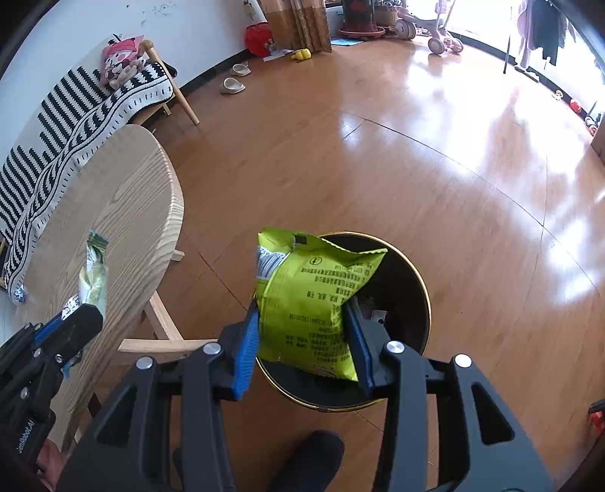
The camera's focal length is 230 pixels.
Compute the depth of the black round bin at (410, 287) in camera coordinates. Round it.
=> 12 inches
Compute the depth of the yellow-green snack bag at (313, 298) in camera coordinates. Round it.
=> 4 inches
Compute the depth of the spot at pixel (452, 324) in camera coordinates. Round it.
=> 18 inches
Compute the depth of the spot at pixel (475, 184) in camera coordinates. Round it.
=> 23 inches
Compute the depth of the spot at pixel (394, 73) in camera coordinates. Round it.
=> 39 inches
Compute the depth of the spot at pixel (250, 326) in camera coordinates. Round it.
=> 4 inches
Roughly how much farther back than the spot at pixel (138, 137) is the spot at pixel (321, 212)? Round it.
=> 15 inches
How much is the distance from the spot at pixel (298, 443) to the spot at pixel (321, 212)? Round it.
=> 24 inches
